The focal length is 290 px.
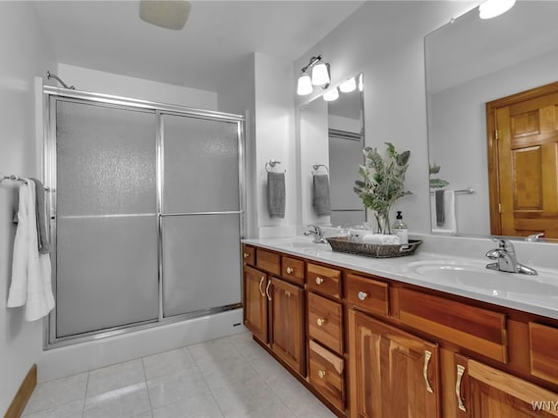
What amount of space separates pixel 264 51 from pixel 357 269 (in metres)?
2.24

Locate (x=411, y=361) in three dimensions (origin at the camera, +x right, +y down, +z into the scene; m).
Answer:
(0.49, 0.56, 1.06)

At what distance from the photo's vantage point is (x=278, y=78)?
2.78 m

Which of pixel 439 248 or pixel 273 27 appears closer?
pixel 439 248

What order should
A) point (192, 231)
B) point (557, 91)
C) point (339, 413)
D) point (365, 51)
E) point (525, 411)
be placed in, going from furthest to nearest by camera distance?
point (192, 231), point (365, 51), point (339, 413), point (557, 91), point (525, 411)

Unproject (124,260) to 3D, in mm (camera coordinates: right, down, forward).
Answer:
(-1185, 395, 2189)

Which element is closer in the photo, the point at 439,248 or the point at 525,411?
the point at 525,411

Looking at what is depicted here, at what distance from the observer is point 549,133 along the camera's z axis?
1.16 meters

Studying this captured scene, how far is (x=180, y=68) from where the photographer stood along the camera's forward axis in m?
2.91

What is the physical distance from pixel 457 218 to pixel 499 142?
0.40 metres

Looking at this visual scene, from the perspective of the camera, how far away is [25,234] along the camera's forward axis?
151cm

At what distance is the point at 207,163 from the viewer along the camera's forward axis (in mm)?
2540

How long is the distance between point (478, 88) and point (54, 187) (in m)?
2.62

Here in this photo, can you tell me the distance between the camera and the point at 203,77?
311 cm

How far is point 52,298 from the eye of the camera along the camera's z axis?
5.51 feet

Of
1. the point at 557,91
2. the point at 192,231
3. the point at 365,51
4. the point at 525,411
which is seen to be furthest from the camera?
the point at 192,231

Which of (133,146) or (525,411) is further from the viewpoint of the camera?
(133,146)

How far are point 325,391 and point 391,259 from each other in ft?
2.53

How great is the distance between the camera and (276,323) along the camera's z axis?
1951 millimetres

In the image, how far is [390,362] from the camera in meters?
1.14

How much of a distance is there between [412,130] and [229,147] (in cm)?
157

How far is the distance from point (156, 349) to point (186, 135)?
69.4 inches

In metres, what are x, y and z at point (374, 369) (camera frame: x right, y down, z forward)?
(0.40, 0.67, 1.21)
